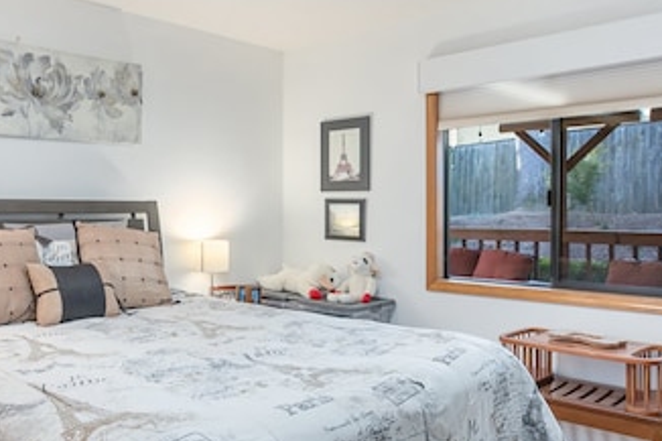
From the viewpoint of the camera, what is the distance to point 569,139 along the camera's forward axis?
3637 millimetres

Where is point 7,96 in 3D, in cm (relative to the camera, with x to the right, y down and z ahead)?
(-163, -63, 307)

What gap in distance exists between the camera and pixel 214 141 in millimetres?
4208

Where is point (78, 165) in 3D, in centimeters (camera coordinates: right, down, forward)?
(-139, -30, 341)

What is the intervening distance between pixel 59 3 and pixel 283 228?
217 centimetres

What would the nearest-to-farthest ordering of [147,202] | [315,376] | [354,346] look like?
[315,376], [354,346], [147,202]

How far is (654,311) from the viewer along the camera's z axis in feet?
10.7

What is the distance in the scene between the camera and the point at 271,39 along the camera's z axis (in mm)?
4412

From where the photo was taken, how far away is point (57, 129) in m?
3.29

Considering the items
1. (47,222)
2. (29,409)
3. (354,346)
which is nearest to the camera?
(29,409)

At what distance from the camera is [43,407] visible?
1449 mm

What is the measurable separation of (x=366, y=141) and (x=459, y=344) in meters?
2.25

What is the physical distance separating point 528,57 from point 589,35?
0.30 metres

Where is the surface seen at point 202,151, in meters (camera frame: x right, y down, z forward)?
(-0.84, -0.45, 4.12)

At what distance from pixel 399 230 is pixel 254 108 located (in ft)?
4.34

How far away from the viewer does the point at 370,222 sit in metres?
4.25

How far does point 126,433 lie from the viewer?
50.5 inches

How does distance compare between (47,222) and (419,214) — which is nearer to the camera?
(47,222)

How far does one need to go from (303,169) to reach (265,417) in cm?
329

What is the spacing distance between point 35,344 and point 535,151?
111 inches

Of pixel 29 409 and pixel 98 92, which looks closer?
pixel 29 409

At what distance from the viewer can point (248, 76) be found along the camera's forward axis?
176 inches

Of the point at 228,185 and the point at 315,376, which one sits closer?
the point at 315,376
